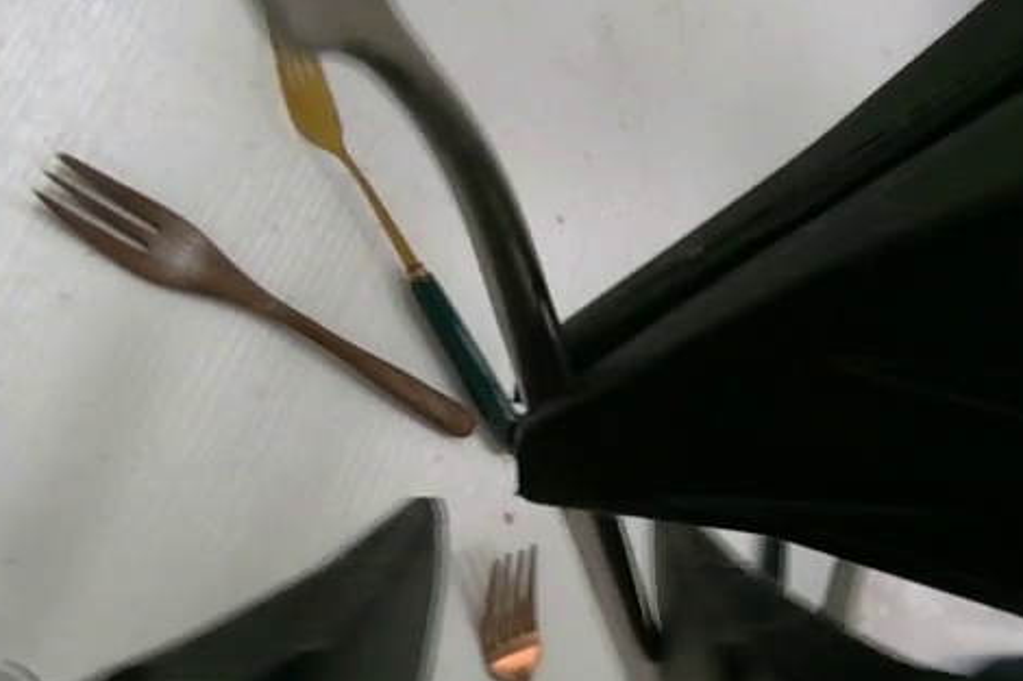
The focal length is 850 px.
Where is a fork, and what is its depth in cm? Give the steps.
Location: (146, 238)
Edges: (62, 190), (474, 425)
Apparent size = sqrt((474 - 62)**2 + (425 - 190)**2) = 474 px
Physical size ~ 15.8 cm
Distance from the camera = focal length * physical size / apparent size = 850 * 15.8 / 474 = 28.3 cm
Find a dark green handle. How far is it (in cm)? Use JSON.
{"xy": [475, 377], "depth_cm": 33.3}
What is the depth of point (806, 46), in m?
0.459
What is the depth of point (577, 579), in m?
0.374
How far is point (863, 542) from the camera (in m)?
0.092
